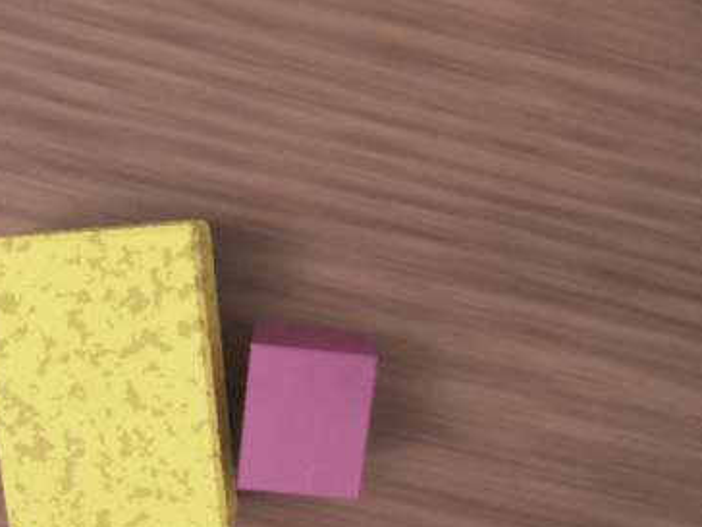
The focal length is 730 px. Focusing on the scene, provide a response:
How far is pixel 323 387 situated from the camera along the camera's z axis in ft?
0.696

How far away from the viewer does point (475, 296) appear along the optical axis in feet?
0.820

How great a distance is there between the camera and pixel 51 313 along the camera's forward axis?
201 millimetres

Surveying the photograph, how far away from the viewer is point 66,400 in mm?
204

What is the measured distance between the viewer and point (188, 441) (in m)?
0.208

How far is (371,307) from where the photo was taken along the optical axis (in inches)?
9.75

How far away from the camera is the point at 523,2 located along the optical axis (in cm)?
24.1
